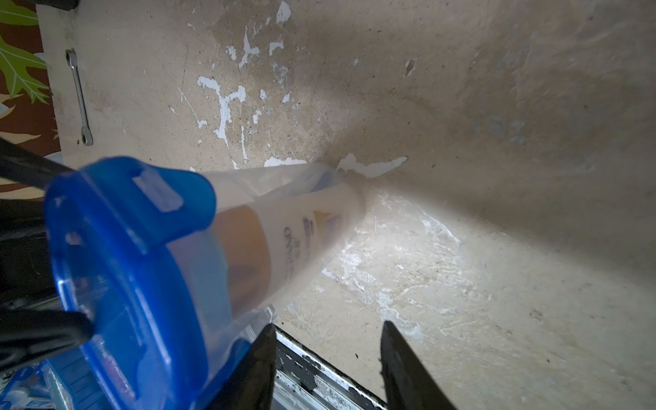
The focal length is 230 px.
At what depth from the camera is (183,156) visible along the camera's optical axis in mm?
281

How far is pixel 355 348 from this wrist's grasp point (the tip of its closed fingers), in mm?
141

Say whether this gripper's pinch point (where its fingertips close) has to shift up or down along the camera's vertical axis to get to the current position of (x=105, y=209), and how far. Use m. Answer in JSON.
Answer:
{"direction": "up", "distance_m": 0.049}

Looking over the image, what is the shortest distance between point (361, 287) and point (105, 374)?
15.9 cm

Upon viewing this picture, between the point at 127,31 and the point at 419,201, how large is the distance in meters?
0.394

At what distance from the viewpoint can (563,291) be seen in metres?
0.133

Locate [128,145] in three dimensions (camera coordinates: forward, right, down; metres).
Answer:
(0.342, -0.294, -0.082)

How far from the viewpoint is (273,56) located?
0.194 metres

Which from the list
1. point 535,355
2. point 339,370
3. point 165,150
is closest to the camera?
point 535,355

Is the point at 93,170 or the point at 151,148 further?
the point at 151,148

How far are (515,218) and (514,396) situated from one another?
11.6 centimetres

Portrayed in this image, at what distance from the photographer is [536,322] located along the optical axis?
0.142 meters

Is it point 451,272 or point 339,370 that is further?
point 339,370

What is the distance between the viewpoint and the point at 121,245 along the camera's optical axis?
0.054 m

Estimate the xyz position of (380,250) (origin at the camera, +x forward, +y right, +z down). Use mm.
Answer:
(182, 43, 34)

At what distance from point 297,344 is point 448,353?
0.150 m

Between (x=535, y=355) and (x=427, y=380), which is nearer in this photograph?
(x=427, y=380)

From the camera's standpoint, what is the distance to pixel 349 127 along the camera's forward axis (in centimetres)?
17.5

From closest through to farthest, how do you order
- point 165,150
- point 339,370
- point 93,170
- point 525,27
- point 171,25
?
point 93,170
point 525,27
point 339,370
point 171,25
point 165,150

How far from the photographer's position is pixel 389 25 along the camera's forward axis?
5.86 inches

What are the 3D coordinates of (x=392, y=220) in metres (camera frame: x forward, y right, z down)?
(0.173, 0.050, 0.011)

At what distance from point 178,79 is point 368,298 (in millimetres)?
294

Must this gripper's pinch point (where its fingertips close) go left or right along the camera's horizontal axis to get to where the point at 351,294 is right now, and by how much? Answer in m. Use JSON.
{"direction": "right", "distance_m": 0.022}

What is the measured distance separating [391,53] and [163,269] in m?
0.165

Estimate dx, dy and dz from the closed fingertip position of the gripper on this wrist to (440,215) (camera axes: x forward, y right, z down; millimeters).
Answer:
(61, 77, -44)

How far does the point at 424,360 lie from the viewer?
7.16 inches

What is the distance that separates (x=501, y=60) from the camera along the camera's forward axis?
12.6 cm
